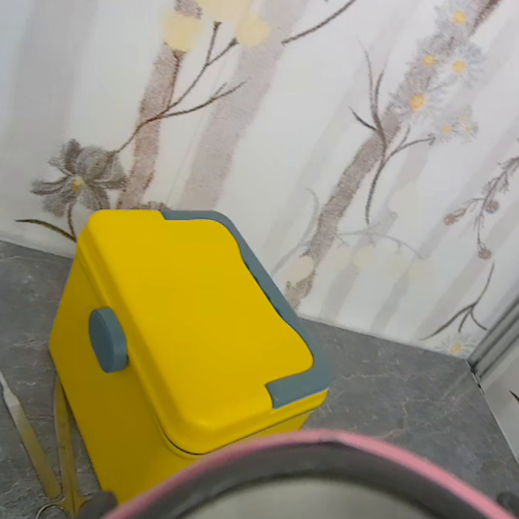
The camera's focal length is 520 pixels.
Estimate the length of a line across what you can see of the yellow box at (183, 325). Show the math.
Physical span ~ 19.6 cm
Opposite edges: (60, 377), (276, 287)
Span in the image = sqrt((276 - 60)**2 + (377 - 287)**2) = 234 px
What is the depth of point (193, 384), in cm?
35.2
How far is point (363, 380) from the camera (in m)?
0.693
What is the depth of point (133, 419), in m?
0.367
